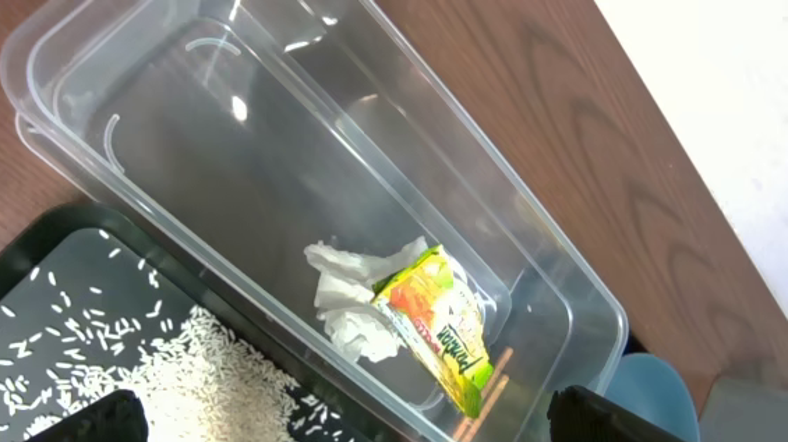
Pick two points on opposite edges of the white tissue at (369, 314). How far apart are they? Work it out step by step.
Actual size ≈ 6.4 cm
Edge pixels: (366, 256), (372, 360)
Apparent size = sqrt((372 - 366)^2 + (360 - 256)^2) = 104 px
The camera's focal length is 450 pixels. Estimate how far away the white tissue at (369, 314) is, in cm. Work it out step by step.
Distance from the camera = focal length * actual size / apparent size = 450 * 6.4 / 104 = 27.7 cm
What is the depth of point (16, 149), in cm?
22.5
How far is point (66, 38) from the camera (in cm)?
22.3
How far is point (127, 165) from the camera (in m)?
0.244
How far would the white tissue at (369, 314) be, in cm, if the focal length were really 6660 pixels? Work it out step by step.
Distance from the camera = focal length * actual size / apparent size = 6660 * 6.4 / 104 = 409.8 cm
